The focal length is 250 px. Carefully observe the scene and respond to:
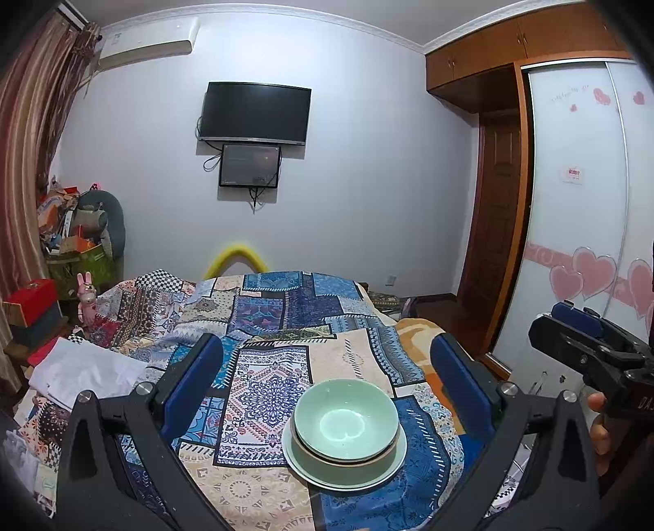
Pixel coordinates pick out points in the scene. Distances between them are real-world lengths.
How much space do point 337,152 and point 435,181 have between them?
961 millimetres

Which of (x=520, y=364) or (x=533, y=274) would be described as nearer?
(x=520, y=364)

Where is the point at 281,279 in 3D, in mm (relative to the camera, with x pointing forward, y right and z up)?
(1072, -200, -65)

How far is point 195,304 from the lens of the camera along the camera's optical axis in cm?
86.3

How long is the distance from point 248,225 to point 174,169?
2.226 ft

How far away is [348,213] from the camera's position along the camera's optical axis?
1882mm

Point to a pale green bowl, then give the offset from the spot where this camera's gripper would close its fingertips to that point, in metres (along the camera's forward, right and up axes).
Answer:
(346, 420), offset (0.206, 0.029, -0.209)

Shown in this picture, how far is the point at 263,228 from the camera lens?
1714 mm

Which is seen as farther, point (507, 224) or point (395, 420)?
point (507, 224)

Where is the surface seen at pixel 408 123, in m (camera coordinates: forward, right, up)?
(1.814, 0.688, 1.191)

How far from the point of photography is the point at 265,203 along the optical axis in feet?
5.466

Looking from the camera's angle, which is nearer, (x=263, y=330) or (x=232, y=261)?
(x=263, y=330)

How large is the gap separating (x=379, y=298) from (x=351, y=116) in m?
1.409

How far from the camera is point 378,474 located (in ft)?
0.818

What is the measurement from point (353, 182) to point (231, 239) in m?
0.985

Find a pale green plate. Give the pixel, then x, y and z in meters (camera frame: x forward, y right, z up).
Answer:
[322, 474], at (0.243, -0.007, -0.273)

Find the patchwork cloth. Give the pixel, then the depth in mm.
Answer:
[265,326], 793 mm

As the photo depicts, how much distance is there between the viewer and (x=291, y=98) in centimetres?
143.6

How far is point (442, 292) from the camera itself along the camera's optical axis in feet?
8.078

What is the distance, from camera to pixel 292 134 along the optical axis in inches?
59.81
